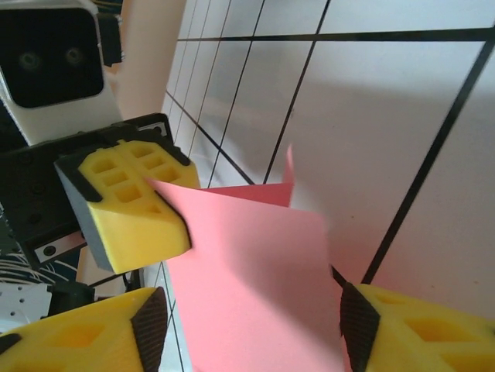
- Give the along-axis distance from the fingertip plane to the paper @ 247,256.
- 1.2 cm forward.
